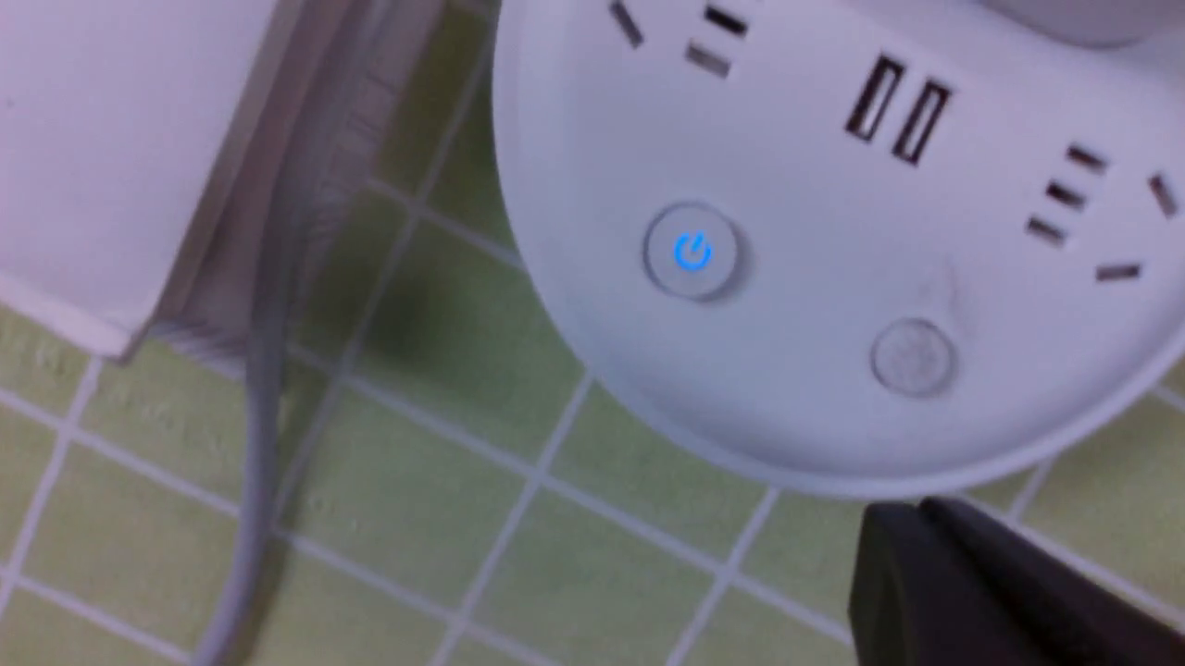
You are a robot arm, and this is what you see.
- How wide is the plain button from the gripper's point of view? Tell me briefly.
- Close to 15 millimeters.
